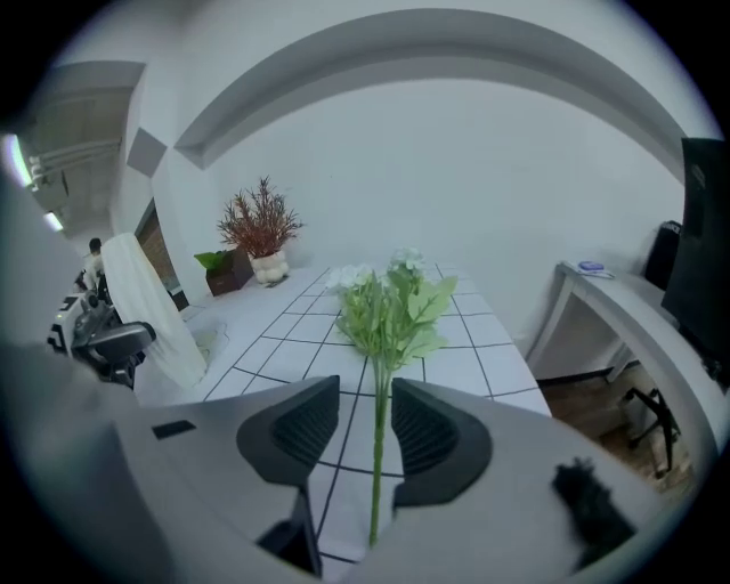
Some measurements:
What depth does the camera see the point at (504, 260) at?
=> Roughly 48.7 cm.
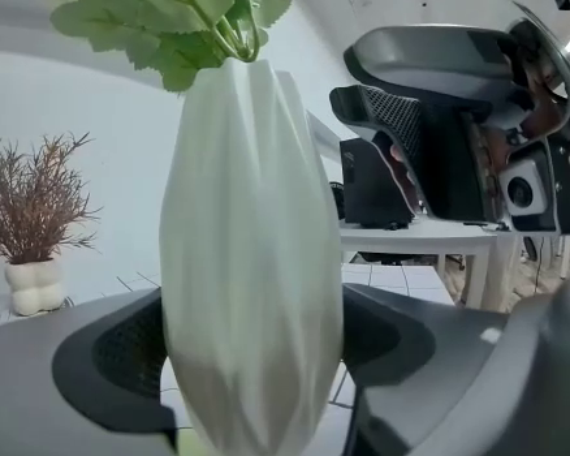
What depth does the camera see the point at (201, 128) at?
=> Roughly 6.8 cm.
